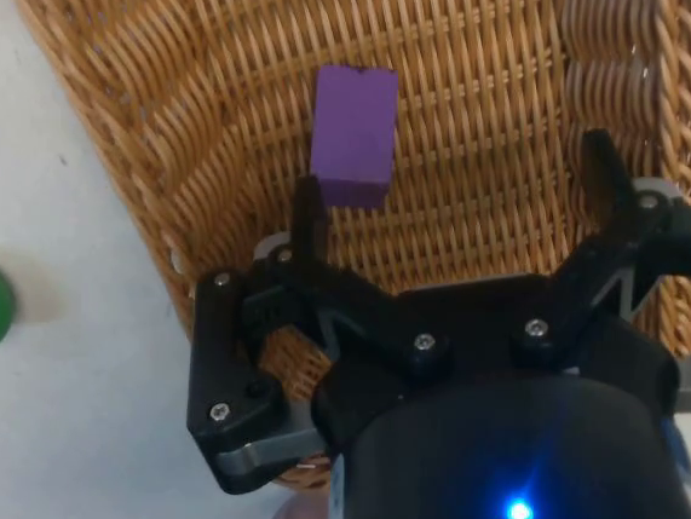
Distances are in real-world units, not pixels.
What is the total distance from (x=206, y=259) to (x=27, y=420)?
188mm

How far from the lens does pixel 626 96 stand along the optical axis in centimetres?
25.0

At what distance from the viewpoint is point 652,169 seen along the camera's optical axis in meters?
0.250

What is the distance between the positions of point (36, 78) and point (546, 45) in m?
0.192

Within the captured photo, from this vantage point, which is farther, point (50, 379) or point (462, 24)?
point (50, 379)

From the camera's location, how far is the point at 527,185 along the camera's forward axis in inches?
11.95

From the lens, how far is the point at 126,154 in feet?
0.774

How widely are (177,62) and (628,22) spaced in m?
0.147

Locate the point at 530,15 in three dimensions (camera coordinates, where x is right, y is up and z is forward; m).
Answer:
(0.066, 0.087, 0.268)

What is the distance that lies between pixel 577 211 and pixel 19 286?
0.251m

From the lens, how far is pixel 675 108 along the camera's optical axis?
23.5 cm

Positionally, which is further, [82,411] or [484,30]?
[82,411]

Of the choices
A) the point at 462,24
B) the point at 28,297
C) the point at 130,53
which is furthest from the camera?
the point at 28,297

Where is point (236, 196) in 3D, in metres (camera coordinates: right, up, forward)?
(-0.043, 0.025, 0.290)

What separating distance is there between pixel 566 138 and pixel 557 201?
29 millimetres

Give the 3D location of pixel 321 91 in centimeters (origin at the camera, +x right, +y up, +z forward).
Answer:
(-0.9, 6.0, 26.6)

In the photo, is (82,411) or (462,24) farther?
(82,411)

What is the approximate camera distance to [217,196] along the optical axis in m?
0.275

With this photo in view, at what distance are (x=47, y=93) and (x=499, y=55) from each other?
0.568ft

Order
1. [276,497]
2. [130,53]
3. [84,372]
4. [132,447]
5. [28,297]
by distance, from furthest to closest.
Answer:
[276,497] > [132,447] > [84,372] > [28,297] > [130,53]

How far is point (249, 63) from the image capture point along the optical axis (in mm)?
273

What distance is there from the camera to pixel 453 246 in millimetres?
317

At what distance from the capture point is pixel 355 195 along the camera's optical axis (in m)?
0.284
